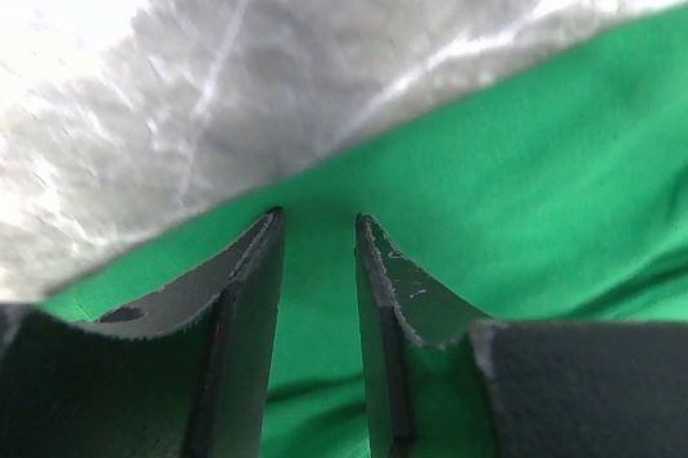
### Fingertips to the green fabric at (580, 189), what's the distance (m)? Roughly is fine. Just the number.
0.09

